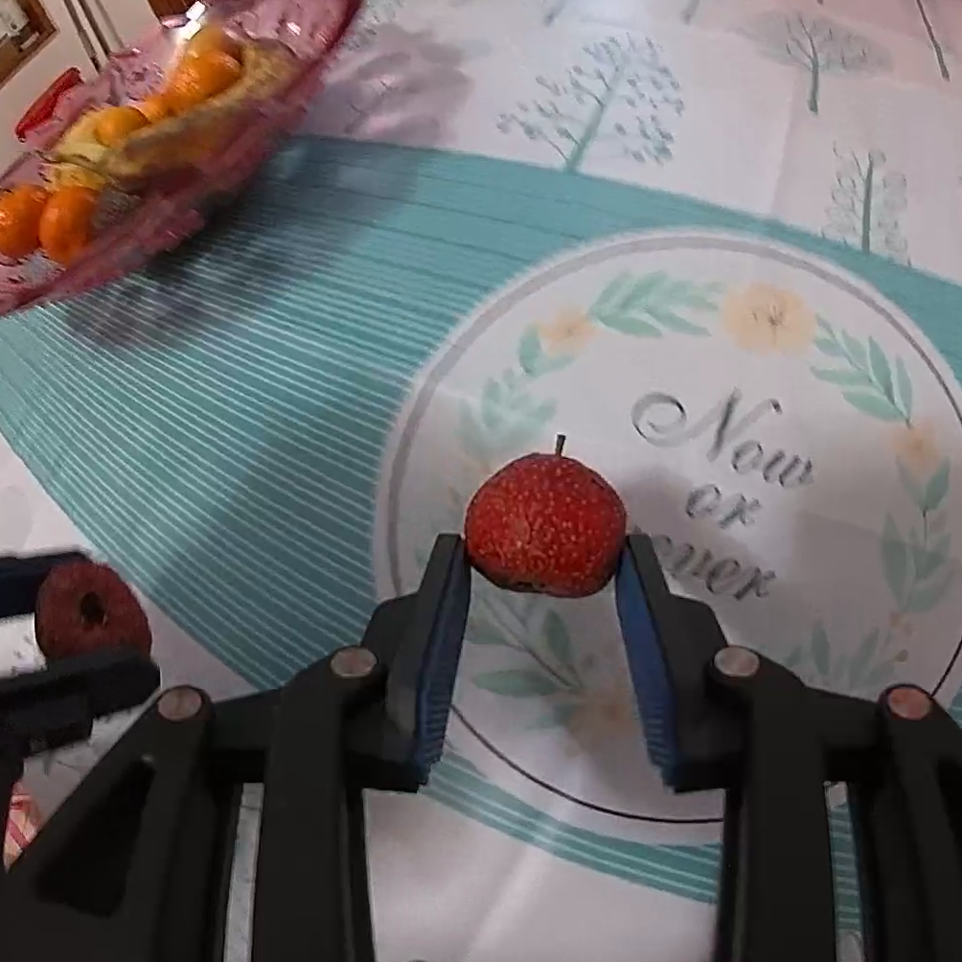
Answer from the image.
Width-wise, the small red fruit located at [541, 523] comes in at 0.03 m.
